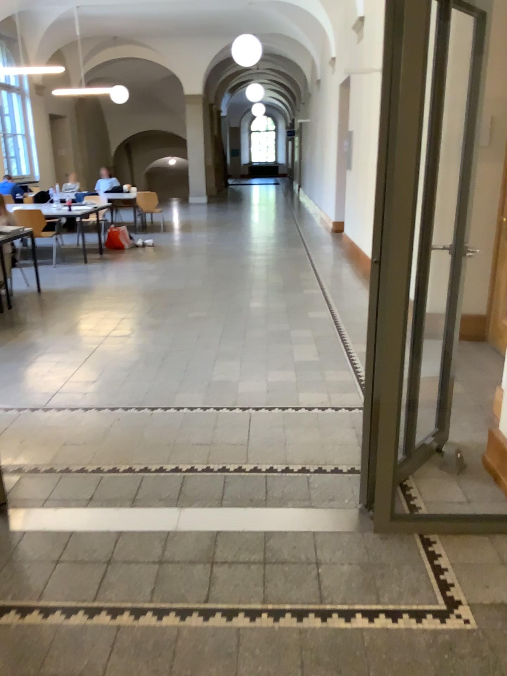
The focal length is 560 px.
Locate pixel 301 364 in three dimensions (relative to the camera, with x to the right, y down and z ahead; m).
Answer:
(0.36, 0.25, 4.13)

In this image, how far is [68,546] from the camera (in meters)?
2.24

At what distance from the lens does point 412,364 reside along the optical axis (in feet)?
7.30

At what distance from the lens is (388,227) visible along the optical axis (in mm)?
2025

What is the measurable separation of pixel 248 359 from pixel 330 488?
178 cm

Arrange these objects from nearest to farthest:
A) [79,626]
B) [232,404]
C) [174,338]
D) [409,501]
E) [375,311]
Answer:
[79,626]
[375,311]
[409,501]
[232,404]
[174,338]

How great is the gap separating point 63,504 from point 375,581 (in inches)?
54.5

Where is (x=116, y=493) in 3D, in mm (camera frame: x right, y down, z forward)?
(-628, 753, 2576)

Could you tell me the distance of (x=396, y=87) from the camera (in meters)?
1.92

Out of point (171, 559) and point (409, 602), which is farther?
point (171, 559)

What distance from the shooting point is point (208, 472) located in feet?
9.02

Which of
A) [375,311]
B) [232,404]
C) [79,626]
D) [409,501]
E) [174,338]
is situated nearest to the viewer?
[79,626]

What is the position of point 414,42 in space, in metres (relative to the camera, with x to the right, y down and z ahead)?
(0.55, -0.98, 1.90)

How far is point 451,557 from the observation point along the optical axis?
2.15 meters

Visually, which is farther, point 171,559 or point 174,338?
point 174,338

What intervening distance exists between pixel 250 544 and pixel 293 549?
171 millimetres

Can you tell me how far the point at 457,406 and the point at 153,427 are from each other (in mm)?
1659

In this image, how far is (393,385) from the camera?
2.21 metres

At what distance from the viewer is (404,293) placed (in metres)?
2.08

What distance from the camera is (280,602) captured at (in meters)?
1.95

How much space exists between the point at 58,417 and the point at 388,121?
250 cm

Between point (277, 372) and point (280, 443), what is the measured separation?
1.03 m

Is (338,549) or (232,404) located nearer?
(338,549)
